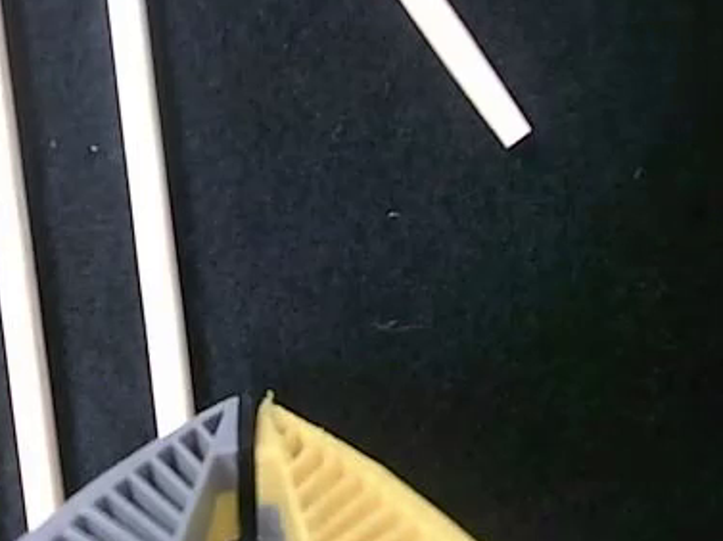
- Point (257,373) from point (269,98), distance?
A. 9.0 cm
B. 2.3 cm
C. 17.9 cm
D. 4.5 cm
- D. 4.5 cm
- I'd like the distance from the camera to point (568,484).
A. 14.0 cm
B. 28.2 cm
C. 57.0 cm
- A. 14.0 cm
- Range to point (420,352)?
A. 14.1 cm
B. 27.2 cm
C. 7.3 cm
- A. 14.1 cm
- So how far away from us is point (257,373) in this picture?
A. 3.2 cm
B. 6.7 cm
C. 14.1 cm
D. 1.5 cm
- C. 14.1 cm
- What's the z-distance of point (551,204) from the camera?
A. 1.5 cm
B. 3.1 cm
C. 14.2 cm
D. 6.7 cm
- C. 14.2 cm
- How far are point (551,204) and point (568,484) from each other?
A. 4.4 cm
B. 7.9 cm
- A. 4.4 cm
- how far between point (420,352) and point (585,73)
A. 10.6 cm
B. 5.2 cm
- B. 5.2 cm
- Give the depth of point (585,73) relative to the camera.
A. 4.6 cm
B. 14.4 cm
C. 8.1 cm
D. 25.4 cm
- B. 14.4 cm
